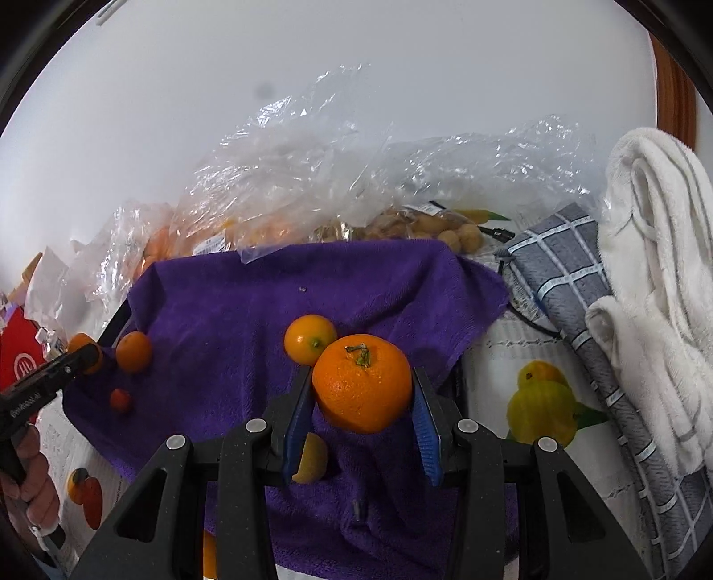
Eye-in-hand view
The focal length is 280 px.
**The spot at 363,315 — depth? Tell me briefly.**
Seen from the camera, the spot at 363,315 lies at a depth of 186 millimetres.

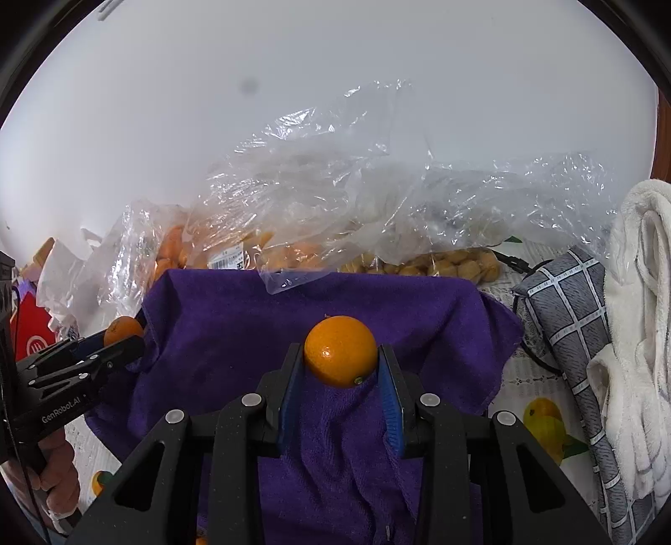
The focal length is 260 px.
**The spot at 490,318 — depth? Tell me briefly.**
Seen from the camera, the spot at 490,318 lies at a depth of 167 millimetres.

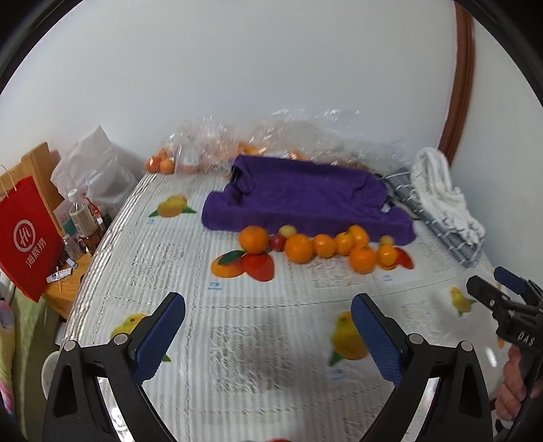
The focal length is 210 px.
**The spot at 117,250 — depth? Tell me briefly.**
Seen from the camera, the spot at 117,250 lies at a depth of 258 millimetres.

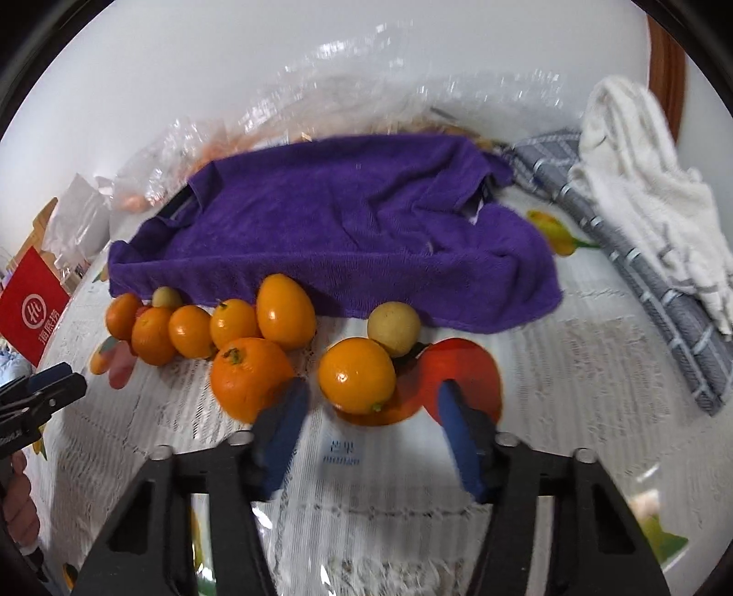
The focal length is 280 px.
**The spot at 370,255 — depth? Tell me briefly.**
Seen from the camera, the spot at 370,255 lies at a depth of 137 millimetres.

